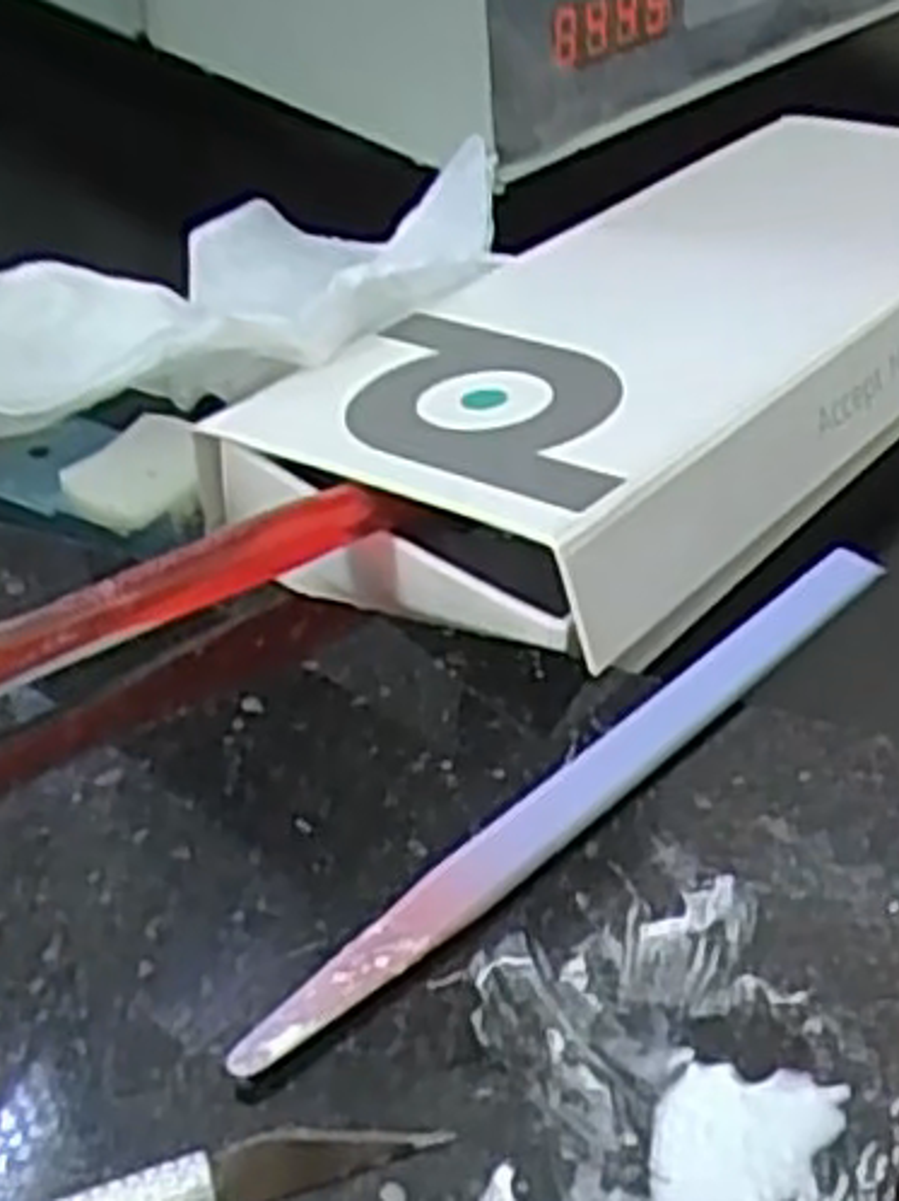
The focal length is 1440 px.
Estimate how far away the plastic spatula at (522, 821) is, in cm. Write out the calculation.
Edges: (228, 1074), (870, 559)
True size ≈ 12.4 cm
Apparent size = √((870 - 228)² + (1074 - 559)²) = 823 px
Depth = focal length × true size / apparent size = 1440 × 12.4 / 823 = 21.7 cm
